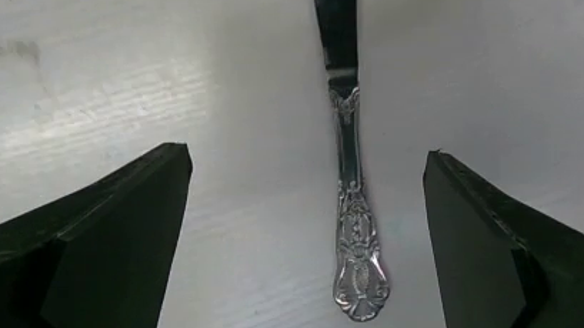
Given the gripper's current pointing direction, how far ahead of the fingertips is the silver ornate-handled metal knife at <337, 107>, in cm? 8.0 cm
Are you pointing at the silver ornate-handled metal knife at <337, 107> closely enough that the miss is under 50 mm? Nope
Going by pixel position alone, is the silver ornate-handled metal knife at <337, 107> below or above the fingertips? Above
